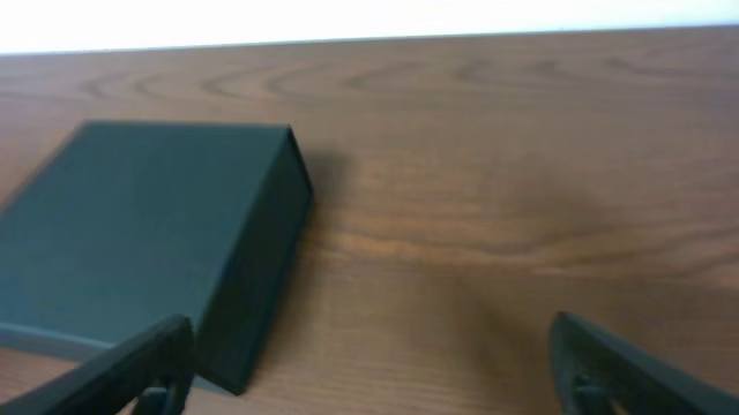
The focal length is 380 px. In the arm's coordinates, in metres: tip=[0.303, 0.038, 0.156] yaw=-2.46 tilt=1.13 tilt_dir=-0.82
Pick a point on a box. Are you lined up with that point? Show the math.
Box: at (152, 224)
Going straight down, the gripper lands: below the image
Error right in the image ≈ -0.155 m
Error up in the image ≈ 0.114 m
Image right, in the arm's axes = (cos(yaw), sin(yaw)) = (cos(-2.46), sin(-2.46)) = (-0.777, -0.630)
Image up, in the arm's axes = (-sin(yaw), cos(yaw)) = (0.630, -0.777)
Move = error right × image right + error up × image up = -0.155 × (-0.777, -0.630) + 0.114 × (0.630, -0.777) = (0.192, 0.009) m
Target = tip + move = (0.303, 0.038) + (0.192, 0.009) = (0.495, 0.047) m
Length of the move = √(0.192² + 0.009²) = 0.192 m
Lined up (within 0.02 m)? 0.192 ≥ 0.02, so no
